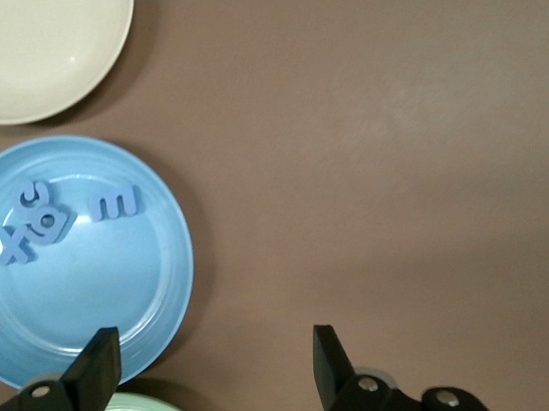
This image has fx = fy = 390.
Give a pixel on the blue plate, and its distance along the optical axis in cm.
79,299, 31.3 cm

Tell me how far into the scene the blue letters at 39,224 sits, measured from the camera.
About 30.8 cm.

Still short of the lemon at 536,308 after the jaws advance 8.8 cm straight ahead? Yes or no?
No lemon visible.

